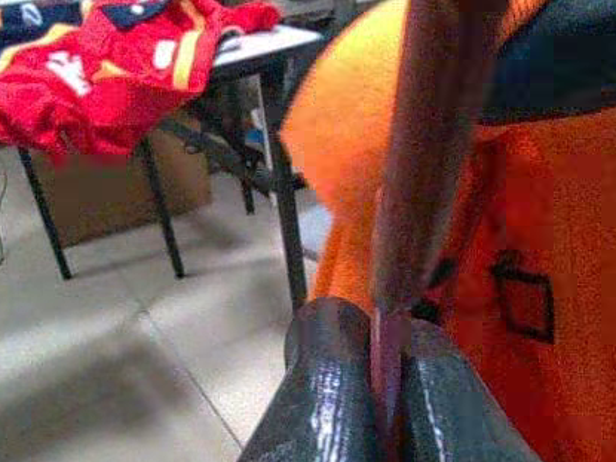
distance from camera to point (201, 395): 1152 mm
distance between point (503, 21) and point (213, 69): 758 mm
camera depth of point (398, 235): 67 mm
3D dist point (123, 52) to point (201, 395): 676 mm
